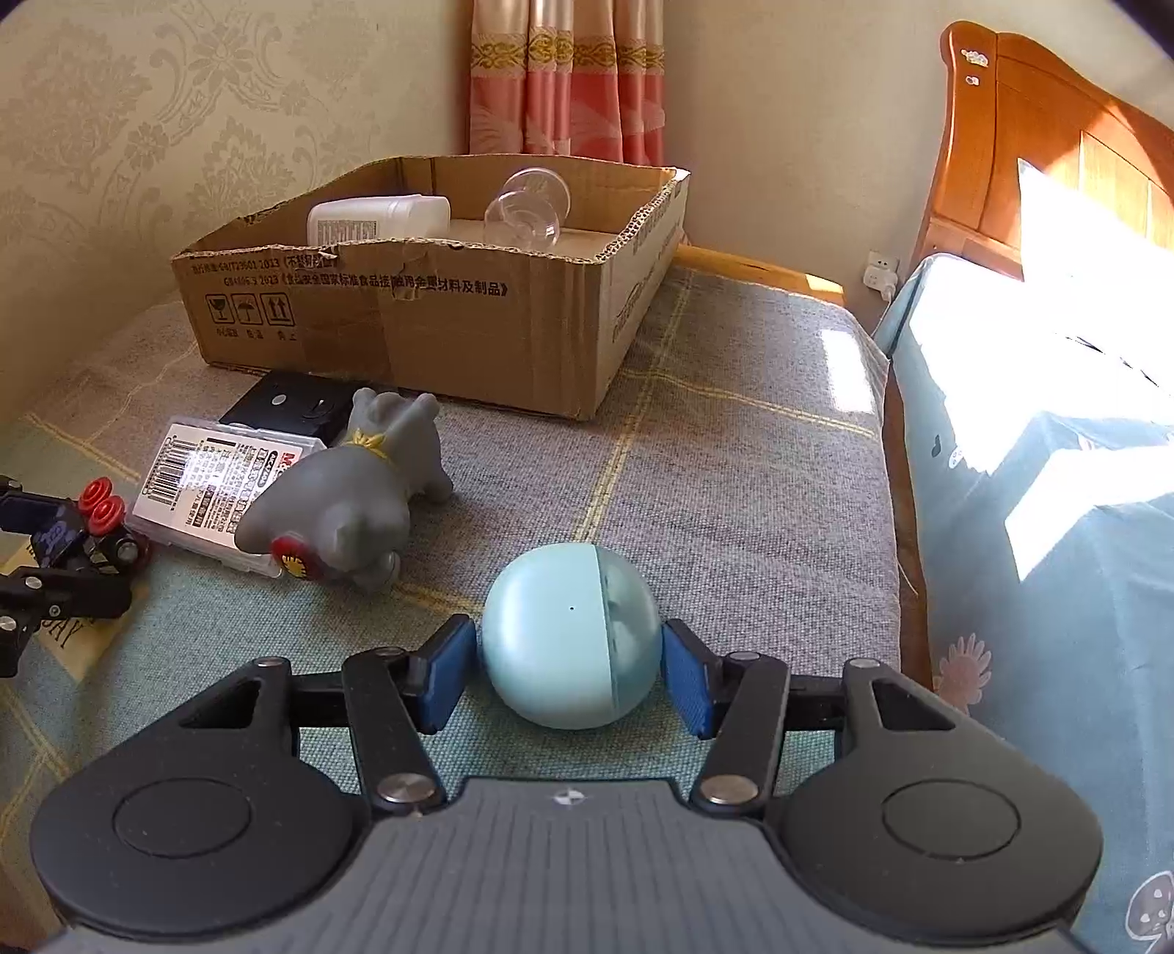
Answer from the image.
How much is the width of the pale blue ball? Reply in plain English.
I'd estimate 4.5 cm.
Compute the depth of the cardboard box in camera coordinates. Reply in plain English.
The camera is 21.2 cm from the cardboard box.
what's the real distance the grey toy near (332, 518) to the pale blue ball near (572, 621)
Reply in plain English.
approx 7.3 cm
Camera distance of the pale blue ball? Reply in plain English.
Somewhere near 12.9 cm.
